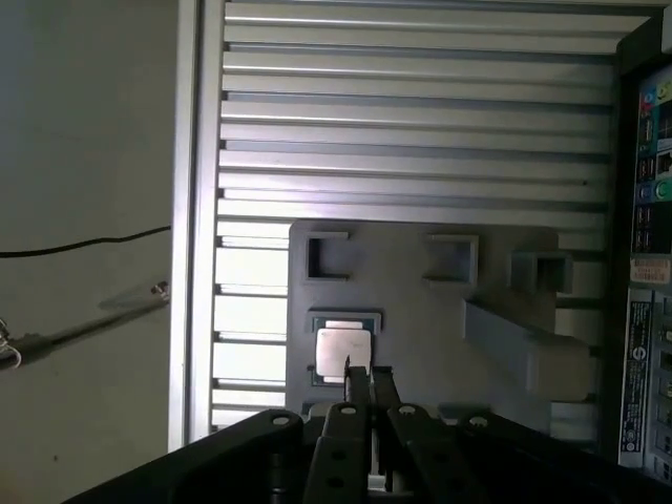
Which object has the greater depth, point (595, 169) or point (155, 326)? point (155, 326)
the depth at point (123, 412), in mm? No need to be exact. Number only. 1195
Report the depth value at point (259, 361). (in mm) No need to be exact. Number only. 345
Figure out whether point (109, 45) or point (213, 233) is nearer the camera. point (213, 233)
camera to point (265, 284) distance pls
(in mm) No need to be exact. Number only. 343
